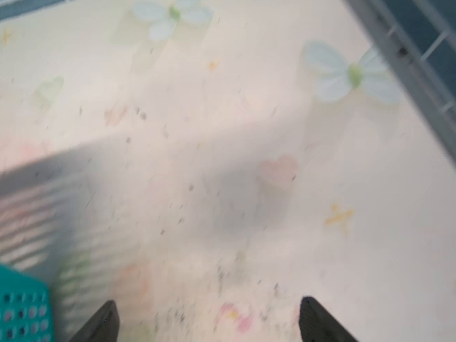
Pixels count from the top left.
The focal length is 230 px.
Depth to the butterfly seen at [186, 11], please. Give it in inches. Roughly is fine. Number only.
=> 13
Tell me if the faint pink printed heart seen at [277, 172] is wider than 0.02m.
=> yep
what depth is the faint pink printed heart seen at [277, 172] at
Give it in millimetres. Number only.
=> 238
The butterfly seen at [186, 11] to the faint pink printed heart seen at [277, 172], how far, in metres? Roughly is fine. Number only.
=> 0.26
